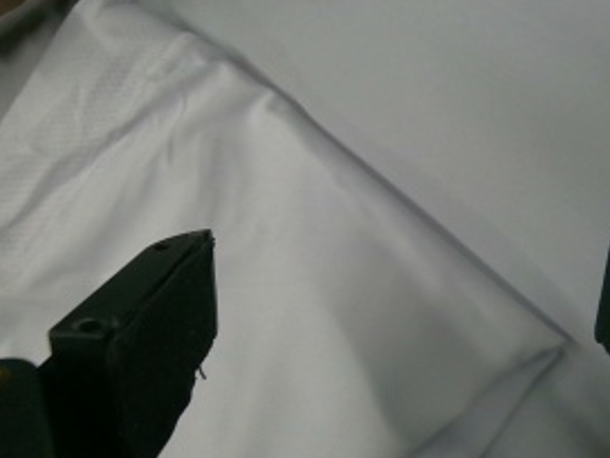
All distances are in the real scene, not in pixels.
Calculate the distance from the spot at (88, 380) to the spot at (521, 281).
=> 10.0 centimeters.
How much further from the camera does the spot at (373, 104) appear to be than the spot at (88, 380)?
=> 9.8 centimeters.
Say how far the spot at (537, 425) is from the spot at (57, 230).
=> 17.9 centimeters.
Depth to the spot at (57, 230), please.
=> 19.8 centimeters.
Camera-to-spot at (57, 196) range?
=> 19.8 centimeters.
